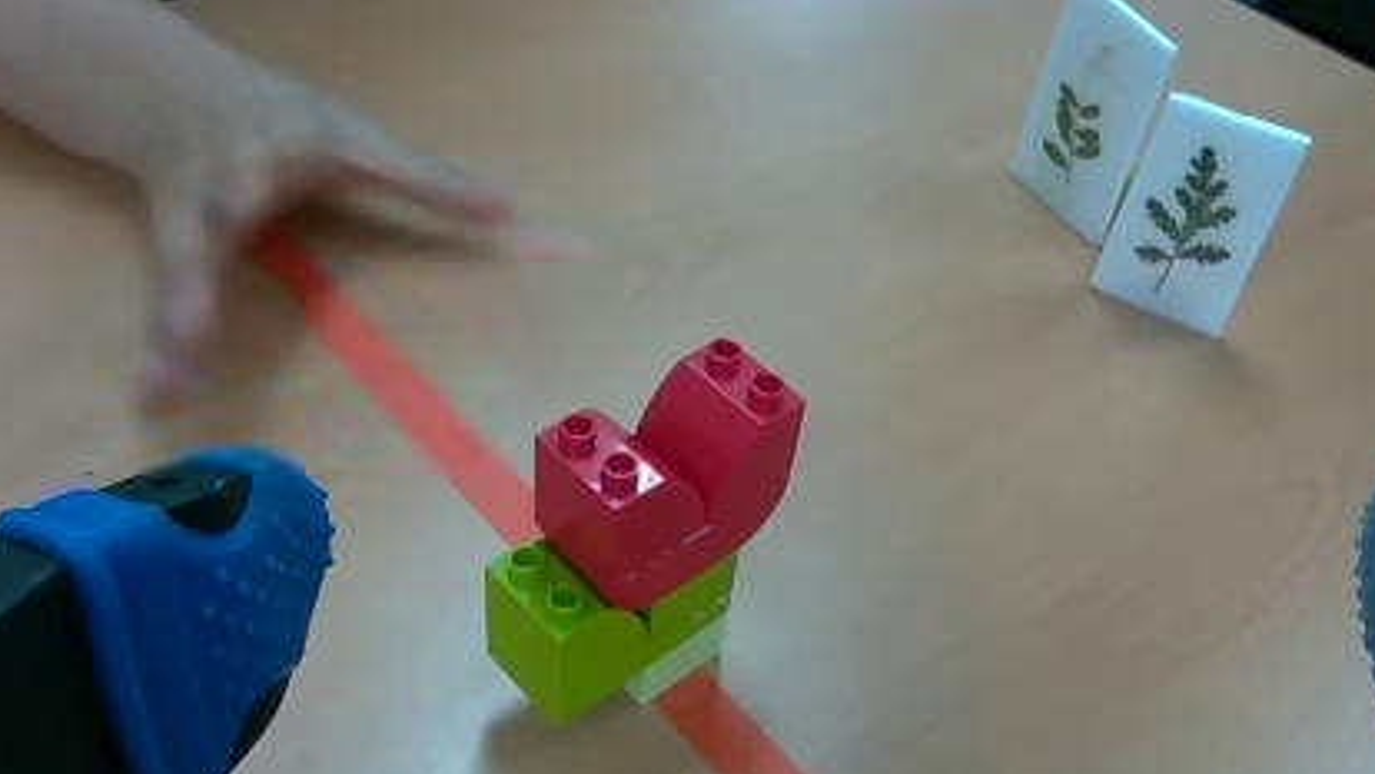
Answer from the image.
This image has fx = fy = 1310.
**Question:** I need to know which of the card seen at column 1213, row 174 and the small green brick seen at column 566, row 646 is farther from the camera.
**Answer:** The card.

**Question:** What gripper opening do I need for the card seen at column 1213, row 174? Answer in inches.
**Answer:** ~2.1 inches.

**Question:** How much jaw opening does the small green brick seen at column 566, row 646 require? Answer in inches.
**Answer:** ~2.0 inches.

